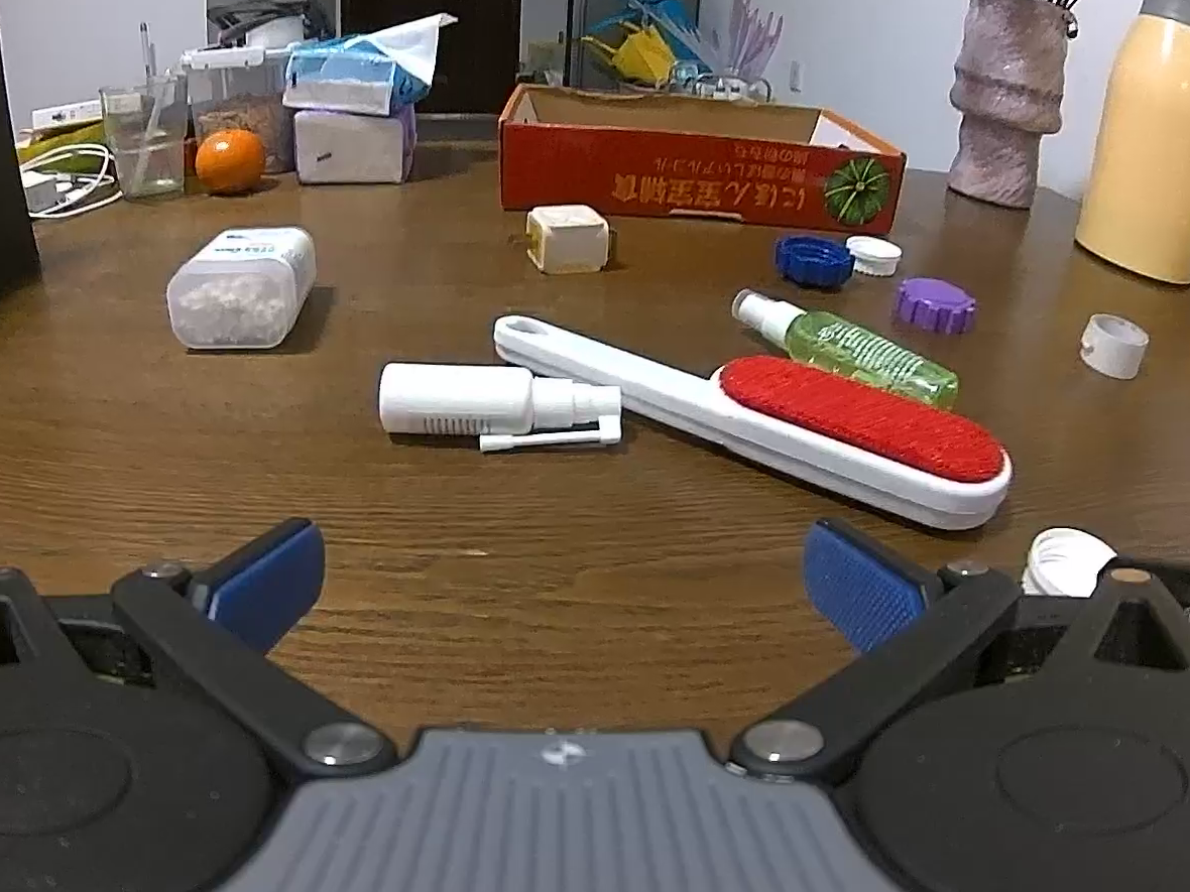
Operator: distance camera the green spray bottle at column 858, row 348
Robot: 0.337 m
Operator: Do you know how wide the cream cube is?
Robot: 0.053 m
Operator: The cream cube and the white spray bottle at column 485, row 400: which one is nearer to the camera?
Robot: the white spray bottle
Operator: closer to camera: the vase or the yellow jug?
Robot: the yellow jug
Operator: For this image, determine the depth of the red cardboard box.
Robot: 0.569 m
